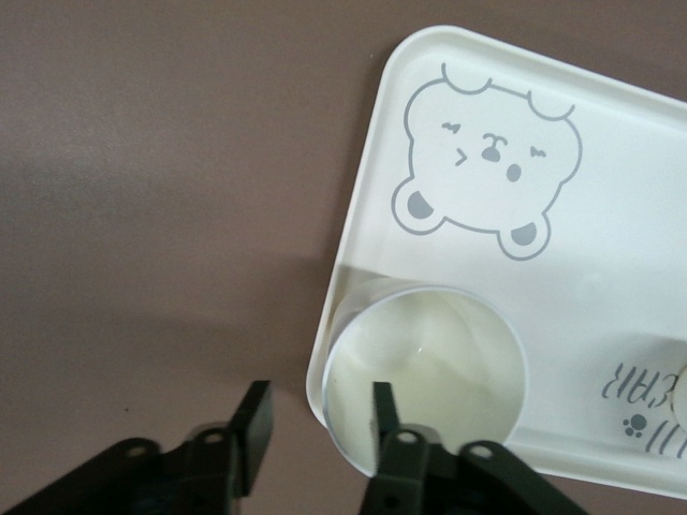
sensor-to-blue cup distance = not in the image
closer one (pixel x=269, y=392, pixel x=244, y=204) = pixel x=269, y=392
distance from pixel x=48, y=423 to the cup seen at x=450, y=364 = 8.5 inches
